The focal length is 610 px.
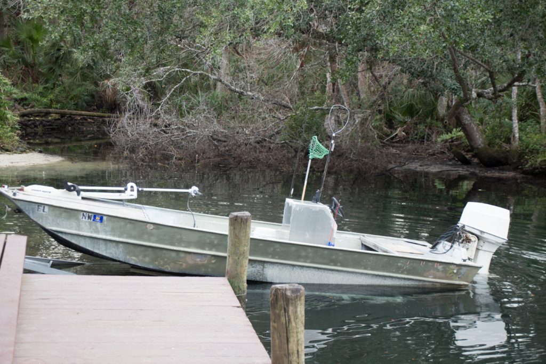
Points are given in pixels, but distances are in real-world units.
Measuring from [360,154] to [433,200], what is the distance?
5.53 metres

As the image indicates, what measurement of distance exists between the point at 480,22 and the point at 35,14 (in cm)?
1101

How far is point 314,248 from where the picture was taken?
27.3 ft

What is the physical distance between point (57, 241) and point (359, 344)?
4376 mm

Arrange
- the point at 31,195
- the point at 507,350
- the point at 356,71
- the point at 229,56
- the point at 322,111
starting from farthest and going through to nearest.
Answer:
the point at 229,56, the point at 322,111, the point at 356,71, the point at 31,195, the point at 507,350

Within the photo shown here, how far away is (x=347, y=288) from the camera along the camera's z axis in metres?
8.59

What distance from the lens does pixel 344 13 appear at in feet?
51.2

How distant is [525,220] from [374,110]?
797cm

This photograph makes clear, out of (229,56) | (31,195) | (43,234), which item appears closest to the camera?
(31,195)

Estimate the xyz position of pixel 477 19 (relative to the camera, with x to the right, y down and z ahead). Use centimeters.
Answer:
(418, -333, 1241)

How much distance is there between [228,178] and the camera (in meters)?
18.6

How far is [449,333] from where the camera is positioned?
7.20 meters

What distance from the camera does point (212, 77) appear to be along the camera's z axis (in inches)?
804

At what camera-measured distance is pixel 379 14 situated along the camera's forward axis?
13.5 metres

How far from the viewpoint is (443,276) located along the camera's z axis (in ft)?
28.4

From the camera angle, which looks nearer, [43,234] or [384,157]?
[43,234]

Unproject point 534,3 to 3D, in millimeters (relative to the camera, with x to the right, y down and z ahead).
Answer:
(5646, -3864, 13125)

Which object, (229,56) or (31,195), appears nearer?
(31,195)

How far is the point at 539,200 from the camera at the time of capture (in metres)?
16.6

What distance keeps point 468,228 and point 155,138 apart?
14508 millimetres

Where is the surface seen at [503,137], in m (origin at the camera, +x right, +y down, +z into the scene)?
(8.56, -1.65, 22.58)

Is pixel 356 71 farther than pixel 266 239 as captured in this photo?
Yes

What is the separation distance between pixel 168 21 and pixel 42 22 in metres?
17.1
